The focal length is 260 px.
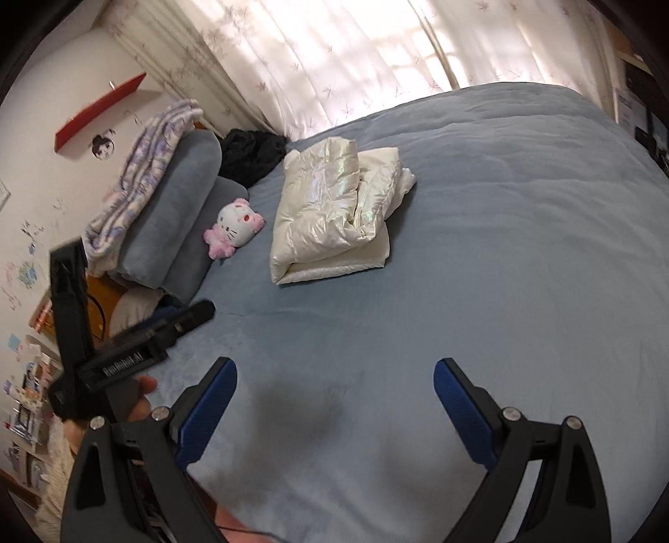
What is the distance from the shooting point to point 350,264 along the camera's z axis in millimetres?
434

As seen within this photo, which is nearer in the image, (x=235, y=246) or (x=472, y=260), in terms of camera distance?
(x=472, y=260)

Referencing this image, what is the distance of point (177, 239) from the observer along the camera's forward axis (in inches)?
27.56

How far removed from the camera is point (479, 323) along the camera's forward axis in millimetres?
282

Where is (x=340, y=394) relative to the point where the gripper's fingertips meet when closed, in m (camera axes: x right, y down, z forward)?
(0.007, 0.098, 0.186)

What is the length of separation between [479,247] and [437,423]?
0.833 ft

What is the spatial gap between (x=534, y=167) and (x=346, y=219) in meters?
0.416

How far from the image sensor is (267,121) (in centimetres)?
116.4

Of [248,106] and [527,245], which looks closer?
[527,245]

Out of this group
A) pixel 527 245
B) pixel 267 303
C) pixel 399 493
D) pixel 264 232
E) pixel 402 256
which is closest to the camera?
pixel 399 493

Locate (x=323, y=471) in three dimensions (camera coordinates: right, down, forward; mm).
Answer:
(-15, 221, 261)

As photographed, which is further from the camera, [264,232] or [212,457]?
[264,232]

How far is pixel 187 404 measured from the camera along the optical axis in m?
0.077

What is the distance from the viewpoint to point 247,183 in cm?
111.7

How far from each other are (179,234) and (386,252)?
64.9 centimetres

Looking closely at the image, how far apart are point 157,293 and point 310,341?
0.642 metres

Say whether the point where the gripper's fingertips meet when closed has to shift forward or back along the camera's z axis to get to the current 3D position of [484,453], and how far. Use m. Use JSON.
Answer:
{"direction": "back", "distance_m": 0.062}

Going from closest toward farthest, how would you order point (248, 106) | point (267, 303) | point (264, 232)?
point (267, 303)
point (264, 232)
point (248, 106)

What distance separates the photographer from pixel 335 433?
0.285 meters

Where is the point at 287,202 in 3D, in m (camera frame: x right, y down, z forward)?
(-0.088, -0.161, 0.455)

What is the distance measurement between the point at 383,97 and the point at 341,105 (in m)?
0.207

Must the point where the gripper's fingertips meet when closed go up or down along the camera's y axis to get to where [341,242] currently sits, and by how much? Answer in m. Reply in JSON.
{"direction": "up", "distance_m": 0.106}

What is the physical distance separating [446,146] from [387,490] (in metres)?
0.691

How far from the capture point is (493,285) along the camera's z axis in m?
0.299

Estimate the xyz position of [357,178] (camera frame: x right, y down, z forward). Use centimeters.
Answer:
(3.7, -18.5, 40.0)

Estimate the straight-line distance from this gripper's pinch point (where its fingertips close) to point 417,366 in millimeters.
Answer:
198

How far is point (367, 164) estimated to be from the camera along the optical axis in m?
0.426
